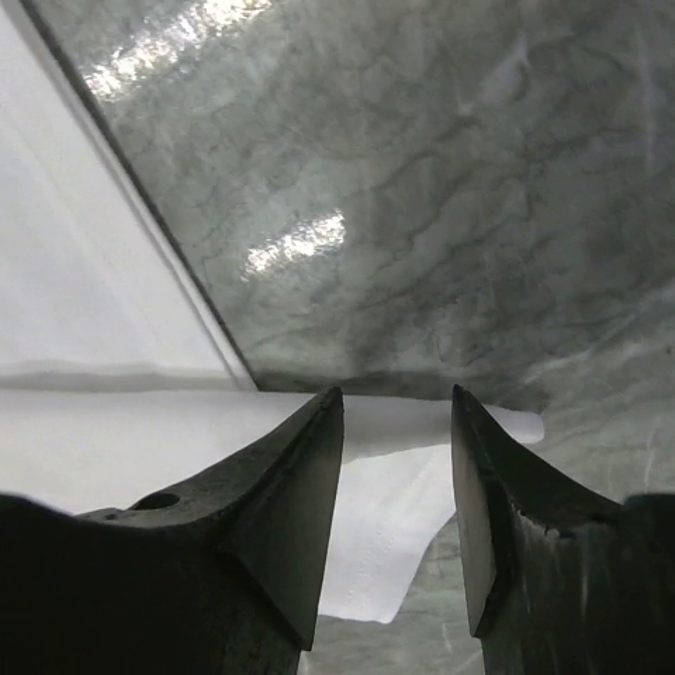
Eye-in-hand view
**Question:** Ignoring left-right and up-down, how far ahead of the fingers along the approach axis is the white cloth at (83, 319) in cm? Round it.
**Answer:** Still 2 centimetres.

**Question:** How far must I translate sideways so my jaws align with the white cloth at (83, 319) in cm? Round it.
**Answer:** Best guess: 9 centimetres to the left.

